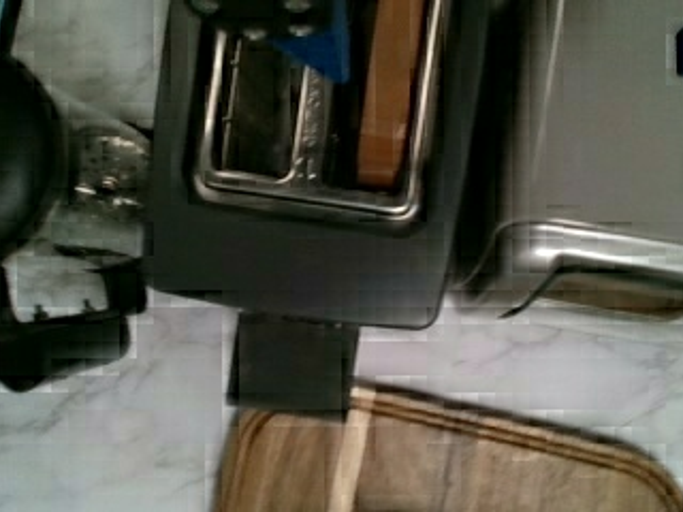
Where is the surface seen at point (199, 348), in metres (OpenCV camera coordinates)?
(-0.098, 0.065, 0.465)

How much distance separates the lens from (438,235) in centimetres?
27.4

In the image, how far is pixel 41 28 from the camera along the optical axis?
0.479 metres

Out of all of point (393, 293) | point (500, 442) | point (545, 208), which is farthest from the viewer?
point (500, 442)

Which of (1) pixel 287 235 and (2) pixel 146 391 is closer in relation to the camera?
(1) pixel 287 235

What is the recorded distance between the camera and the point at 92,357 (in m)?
0.358

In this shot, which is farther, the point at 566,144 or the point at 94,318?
the point at 94,318

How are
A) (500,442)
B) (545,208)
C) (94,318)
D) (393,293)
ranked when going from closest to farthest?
1. (545,208)
2. (393,293)
3. (94,318)
4. (500,442)

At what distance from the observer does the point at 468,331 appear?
1.476 feet

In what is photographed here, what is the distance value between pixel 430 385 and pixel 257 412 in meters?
0.118

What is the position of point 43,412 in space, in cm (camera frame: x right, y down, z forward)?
(-20.7, 10.9, 47.4)

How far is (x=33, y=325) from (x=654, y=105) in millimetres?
280

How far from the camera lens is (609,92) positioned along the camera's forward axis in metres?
0.242

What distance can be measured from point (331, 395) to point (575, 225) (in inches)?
5.62

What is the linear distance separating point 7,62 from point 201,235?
10.7 centimetres

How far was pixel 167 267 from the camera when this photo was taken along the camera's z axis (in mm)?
284

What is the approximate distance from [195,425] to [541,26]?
347mm

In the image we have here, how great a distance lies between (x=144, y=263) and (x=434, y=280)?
12.3 cm

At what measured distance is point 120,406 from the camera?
1.539 ft

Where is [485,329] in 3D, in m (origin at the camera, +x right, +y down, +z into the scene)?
(0.099, 0.051, 0.449)

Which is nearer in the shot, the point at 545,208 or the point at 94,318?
the point at 545,208

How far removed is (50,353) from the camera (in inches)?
12.56

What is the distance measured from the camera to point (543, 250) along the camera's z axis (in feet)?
0.800
